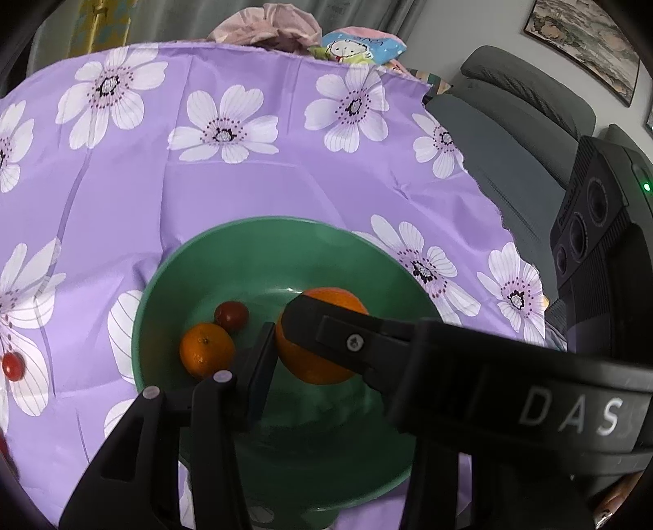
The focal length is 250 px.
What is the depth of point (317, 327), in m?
0.080
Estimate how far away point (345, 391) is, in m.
0.188
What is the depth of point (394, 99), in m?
0.526
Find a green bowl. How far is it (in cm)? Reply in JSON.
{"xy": [171, 294], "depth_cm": 13.9}
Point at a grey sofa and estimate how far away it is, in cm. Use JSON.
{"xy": [509, 135], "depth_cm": 52.1}
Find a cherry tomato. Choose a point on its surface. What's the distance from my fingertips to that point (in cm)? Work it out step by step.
Where the fingertips would meet: at (327, 332), depth ≈ 13.1 cm
Cherry tomato: at (231, 315), depth ≈ 18.3 cm
Forward = object depth - fingertip depth = 18.3 - 13.1 = 5.2 cm
Right of the fingertips ≈ -7.4 cm
Down from the fingertips ≈ 0.3 cm
Total distance = sqrt(forward^2 + right^2 + down^2) = sqrt(5.2^2 + (-7.4)^2 + 0.3^2) = 9.0 cm
